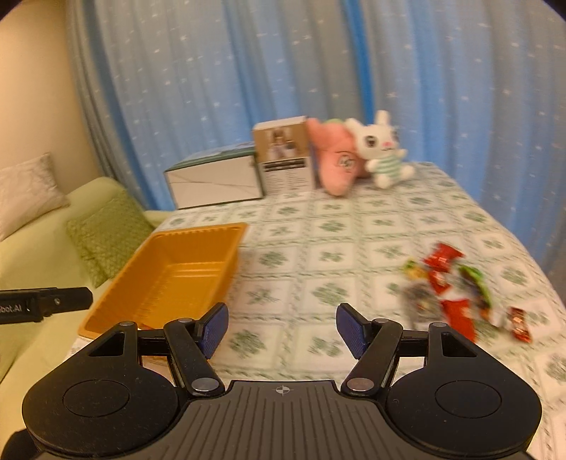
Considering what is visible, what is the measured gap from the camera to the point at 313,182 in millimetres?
663

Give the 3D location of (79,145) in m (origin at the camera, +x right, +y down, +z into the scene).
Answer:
(-1.278, -0.630, 1.227)

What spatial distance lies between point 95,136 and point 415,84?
1.670 m

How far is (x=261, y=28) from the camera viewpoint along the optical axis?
0.674 meters

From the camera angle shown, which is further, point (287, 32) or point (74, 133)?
point (74, 133)

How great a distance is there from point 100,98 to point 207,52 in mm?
780

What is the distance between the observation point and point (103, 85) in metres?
1.023

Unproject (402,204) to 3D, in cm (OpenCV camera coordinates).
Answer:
(26.0, -8.8, 52.8)

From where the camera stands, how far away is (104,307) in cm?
33.9

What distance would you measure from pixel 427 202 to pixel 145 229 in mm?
1264

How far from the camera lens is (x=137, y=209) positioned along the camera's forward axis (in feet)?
4.182

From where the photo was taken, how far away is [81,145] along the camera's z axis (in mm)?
1237

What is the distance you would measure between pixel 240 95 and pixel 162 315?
848mm

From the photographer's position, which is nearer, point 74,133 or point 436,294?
point 436,294

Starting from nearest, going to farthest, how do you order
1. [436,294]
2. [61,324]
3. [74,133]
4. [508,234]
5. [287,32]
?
[436,294], [508,234], [287,32], [61,324], [74,133]

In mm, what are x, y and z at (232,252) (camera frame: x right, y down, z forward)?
(-72, 10, 387)

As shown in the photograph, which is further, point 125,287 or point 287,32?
point 287,32

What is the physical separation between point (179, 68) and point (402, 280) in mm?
1127

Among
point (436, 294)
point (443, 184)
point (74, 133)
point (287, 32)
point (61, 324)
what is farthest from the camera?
point (74, 133)

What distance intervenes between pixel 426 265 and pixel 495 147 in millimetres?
654

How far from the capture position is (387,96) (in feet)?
2.144

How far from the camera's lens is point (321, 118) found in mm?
812

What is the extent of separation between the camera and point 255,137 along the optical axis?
62.0 centimetres
